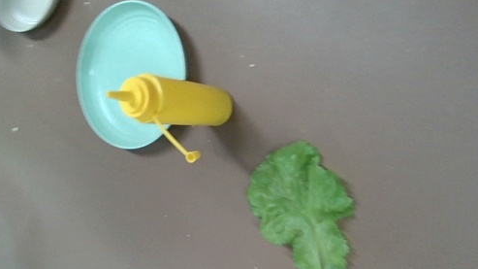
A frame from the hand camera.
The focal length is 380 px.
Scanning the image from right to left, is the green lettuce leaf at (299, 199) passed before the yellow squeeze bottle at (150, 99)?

Yes.

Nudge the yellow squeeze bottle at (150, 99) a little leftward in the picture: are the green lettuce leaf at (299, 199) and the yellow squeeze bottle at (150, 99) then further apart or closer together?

Further apart.

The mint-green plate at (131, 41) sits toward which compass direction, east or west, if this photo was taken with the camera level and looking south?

East.

